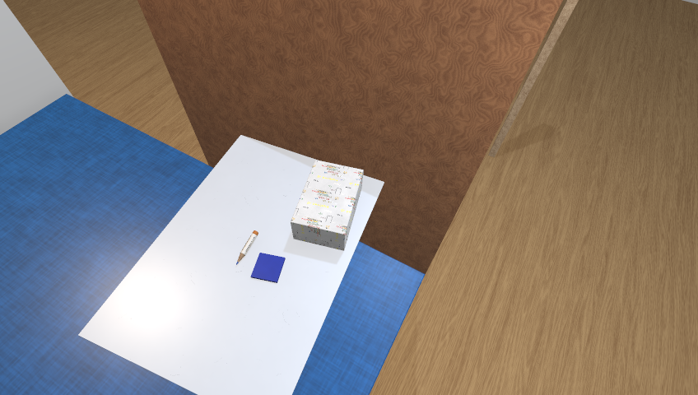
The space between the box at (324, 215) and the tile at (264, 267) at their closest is 5 centimeters.
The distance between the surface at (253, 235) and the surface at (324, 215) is 17 centimeters.
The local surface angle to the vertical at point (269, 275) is 89 deg.
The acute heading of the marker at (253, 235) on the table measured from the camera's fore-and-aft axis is 18 deg.
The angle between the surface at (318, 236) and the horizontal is 90 deg.
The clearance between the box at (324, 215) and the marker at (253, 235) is 8 centimeters.
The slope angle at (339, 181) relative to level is 0 deg.
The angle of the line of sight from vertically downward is 35 deg.
